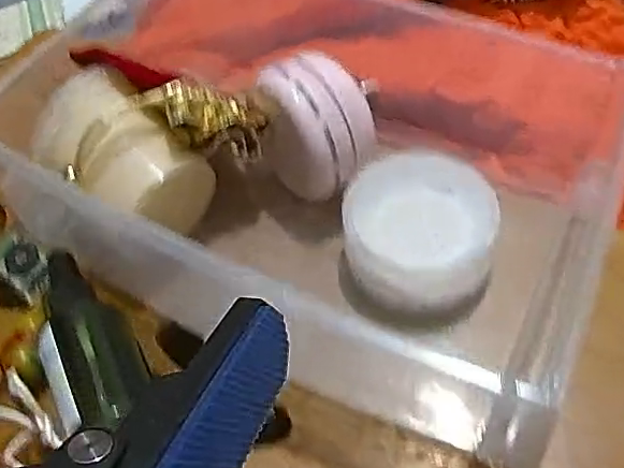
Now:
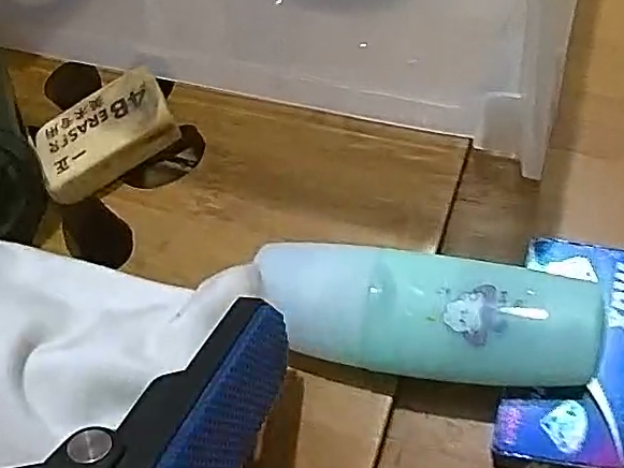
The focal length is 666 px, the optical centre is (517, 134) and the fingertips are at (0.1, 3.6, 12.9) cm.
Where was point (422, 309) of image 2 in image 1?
out of view
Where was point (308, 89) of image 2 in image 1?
[373, 406]
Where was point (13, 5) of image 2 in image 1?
[123, 261]
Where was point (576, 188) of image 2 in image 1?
out of view
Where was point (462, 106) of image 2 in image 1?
[473, 430]
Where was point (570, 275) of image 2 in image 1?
out of view
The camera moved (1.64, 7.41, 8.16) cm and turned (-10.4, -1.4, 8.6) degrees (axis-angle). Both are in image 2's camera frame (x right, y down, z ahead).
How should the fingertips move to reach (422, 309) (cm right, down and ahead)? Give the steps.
Same point in image 1: out of view, so can't triangulate
Depth by eye ≈ 11.9 cm
Right of the camera = (x - centre x) × depth / focal length = (422 - 517) × 11.9 / 666 = -1.7 cm
Down from the camera = (y - centre y) × depth / focal length = (309 - 134) × 11.9 / 666 = 3.1 cm
From the fingertips = (right, down, depth) - fingertips = (-1.7, 3.1, 11.9) - (0.1, 3.6, 12.9) = (-1.8, -0.5, -1.0) cm
Between the fingers? yes
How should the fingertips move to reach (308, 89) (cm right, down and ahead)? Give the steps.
Same point in image 1: (373, 406)
Lens distortion: too large to triangulate
Depth by eye ≈ 15.8 cm
Right of the camera = (x - centre x) × depth / focal length = (308 - 517) × 15.8 / 666 = -5.0 cm
Down from the camera = (y - centre y) × depth / focal length = (89 - 134) × 15.8 / 666 = -1.1 cm
From the fingertips = (right, down, depth) - fingertips = (-5.0, -1.1, 15.8) - (0.1, 3.6, 12.9) = (-5.1, -4.7, 2.9) cm
Between the fingers? no
